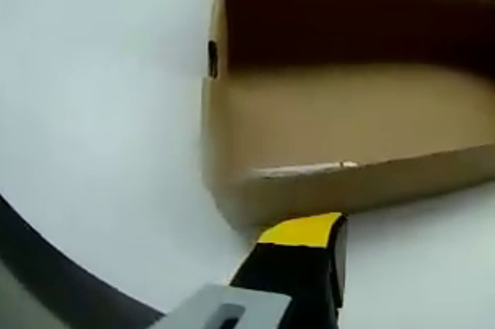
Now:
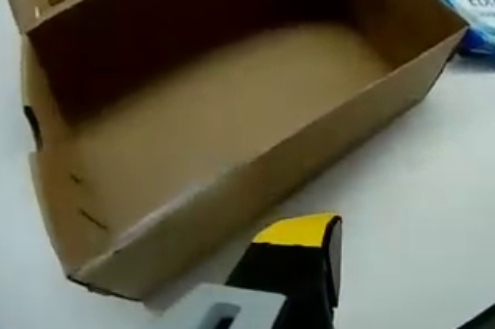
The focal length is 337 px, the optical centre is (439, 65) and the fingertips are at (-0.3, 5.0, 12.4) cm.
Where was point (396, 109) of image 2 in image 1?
out of view
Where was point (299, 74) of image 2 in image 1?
[444, 109]
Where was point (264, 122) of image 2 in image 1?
[402, 136]
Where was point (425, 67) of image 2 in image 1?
out of view
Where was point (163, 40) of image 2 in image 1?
[337, 40]
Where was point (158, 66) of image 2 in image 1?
[325, 57]
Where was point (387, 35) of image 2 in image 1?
out of view
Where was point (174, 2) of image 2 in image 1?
[358, 15]
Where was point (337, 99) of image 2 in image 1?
[469, 142]
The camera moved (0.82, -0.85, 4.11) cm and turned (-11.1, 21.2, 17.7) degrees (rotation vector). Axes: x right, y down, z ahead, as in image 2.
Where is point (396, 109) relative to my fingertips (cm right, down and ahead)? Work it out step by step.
Match in image 1: out of view, so can't triangulate
Depth ≈ 25.8 cm
Right of the camera = (x − centre x) × depth ÷ focal length = (396 − 439) × 25.8 ÷ 337 = -3.3 cm
Down from the camera = (y − centre y) × depth ÷ focal length = (109 − 65) × 25.8 ÷ 337 = 3.4 cm
Offset = (right, down, depth) − fingertips = (-3.3, 3.4, 25.8) − (-0.3, 5.0, 12.4) = (-3.0, -1.6, 13.4) cm
Between the fingers? no
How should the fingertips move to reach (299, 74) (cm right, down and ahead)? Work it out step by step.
Match in image 1: (444, 109)
Lens distortion: too large to triangulate
Depth ≈ 26.4 cm
Right of the camera ≈ -11.7 cm
Down from the camera ≈ 0.7 cm
Offset = (right, down, depth) − fingertips = (-11.7, 0.7, 26.4) − (-0.3, 5.0, 12.4) = (-11.4, -4.3, 14.0) cm
Between the fingers? no
